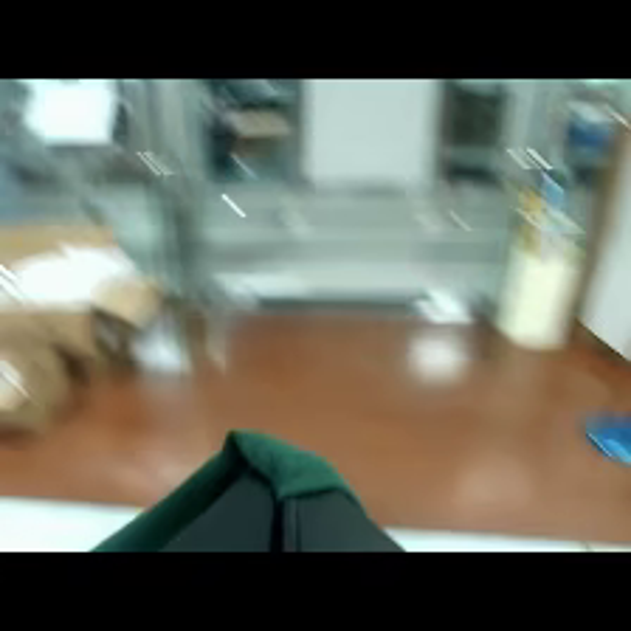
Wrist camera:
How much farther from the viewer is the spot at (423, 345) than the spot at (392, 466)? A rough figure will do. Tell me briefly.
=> By about 31 centimetres.
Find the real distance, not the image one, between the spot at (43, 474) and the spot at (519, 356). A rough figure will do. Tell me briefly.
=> About 91 centimetres apart.
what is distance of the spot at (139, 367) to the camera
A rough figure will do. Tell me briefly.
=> Around 130 centimetres.
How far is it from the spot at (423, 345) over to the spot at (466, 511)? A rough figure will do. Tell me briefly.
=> Around 46 centimetres, point to point.
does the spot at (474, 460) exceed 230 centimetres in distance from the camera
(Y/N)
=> N
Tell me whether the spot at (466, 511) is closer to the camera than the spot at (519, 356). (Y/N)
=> Y
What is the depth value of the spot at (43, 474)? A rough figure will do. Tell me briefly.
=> 104 centimetres, roughly.
